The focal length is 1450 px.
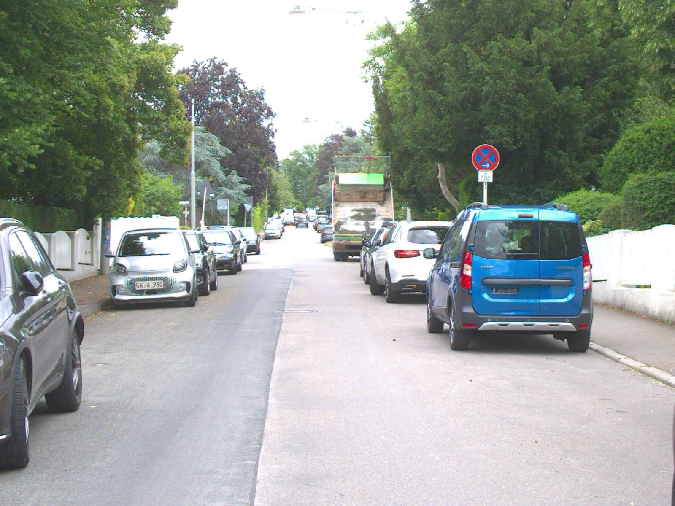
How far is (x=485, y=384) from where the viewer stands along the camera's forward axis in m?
14.4

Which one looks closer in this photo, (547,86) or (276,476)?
(276,476)

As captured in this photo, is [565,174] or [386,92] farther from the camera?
[386,92]

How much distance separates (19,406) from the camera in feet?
29.6

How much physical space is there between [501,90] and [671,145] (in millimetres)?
4957

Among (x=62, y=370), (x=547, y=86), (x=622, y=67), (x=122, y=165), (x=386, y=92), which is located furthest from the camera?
(x=386, y=92)

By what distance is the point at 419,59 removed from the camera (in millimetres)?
42594

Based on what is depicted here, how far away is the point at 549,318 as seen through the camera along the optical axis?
17.3 metres

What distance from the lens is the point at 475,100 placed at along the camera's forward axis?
41.5 meters

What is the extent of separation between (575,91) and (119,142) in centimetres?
1363

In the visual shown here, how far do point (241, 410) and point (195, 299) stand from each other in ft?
52.7

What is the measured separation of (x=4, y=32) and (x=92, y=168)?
10.6 metres

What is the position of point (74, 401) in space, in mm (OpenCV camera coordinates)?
(-2180, 1224, 11959)

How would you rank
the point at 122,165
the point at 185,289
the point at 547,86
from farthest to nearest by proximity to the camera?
the point at 547,86, the point at 122,165, the point at 185,289

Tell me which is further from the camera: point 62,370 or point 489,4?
point 489,4

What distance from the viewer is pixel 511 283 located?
17244 mm

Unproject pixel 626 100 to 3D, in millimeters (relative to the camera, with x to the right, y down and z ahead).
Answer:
(8847, -4652, 44265)

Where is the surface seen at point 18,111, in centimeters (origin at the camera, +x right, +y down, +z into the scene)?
(-545, -240, 2467)

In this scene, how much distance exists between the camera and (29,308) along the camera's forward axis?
9926mm

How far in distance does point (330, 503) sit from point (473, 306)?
9381 mm

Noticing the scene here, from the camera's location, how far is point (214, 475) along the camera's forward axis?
8.98 meters

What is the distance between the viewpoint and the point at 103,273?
40243 millimetres

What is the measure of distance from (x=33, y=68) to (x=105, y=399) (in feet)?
40.8
